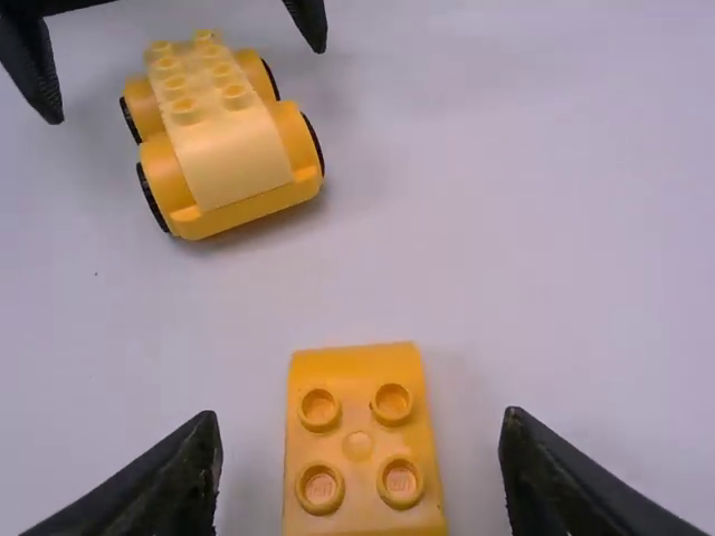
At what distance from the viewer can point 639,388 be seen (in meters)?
0.12

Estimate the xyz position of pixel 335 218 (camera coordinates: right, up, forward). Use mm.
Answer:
(-9, 21, 167)

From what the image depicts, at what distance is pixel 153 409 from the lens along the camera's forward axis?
0.405 ft

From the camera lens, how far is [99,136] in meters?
0.21

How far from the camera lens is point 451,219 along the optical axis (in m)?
0.16

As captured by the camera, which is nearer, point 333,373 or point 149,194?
point 333,373

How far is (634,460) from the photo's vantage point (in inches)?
4.28

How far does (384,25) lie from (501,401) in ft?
0.79

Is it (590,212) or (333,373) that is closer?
(333,373)

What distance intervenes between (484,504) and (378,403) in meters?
0.04

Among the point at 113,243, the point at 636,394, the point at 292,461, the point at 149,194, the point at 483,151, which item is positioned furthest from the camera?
the point at 483,151

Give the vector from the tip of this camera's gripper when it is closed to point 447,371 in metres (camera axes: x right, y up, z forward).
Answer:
(0.025, 0.007, 0.031)

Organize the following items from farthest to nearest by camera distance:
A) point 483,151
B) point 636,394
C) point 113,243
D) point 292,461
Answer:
1. point 483,151
2. point 113,243
3. point 636,394
4. point 292,461

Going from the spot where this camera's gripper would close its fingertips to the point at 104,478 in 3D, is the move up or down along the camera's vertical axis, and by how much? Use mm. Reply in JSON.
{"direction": "down", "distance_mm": 18}

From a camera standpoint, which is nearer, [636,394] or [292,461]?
[292,461]

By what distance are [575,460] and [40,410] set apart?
0.14 metres

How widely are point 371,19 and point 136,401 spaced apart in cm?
25.6

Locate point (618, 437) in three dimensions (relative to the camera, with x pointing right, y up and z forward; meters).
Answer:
(0.067, -0.042, 0.112)

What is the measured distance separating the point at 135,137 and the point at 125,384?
0.10 meters

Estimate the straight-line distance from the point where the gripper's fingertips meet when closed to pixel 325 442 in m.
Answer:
0.008

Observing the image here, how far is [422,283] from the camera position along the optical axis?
0.479 ft

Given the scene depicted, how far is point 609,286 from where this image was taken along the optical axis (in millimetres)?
141

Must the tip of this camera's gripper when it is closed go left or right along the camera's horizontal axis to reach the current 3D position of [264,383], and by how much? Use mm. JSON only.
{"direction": "left", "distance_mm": 28}

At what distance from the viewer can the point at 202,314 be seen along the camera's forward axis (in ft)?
0.47

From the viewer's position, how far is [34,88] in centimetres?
14.0

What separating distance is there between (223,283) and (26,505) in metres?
0.08

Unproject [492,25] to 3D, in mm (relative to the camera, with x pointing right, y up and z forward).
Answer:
(80, 149, 261)
